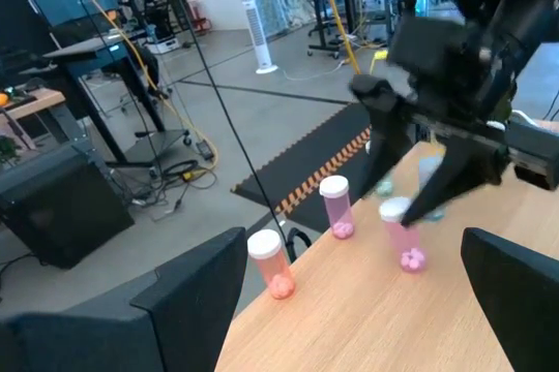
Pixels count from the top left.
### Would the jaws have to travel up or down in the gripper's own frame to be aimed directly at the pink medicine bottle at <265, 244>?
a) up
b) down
b

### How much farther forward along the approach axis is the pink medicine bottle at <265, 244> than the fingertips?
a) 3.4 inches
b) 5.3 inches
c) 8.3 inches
b

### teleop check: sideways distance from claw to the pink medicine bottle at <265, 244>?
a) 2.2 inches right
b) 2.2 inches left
b

